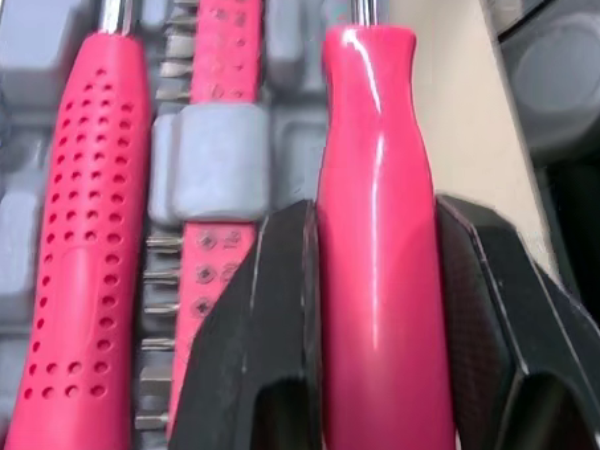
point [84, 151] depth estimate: 12 centimeters
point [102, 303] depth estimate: 11 centimeters
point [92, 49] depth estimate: 13 centimeters
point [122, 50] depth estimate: 13 centimeters
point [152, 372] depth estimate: 11 centimeters
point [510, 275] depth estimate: 6 centimeters
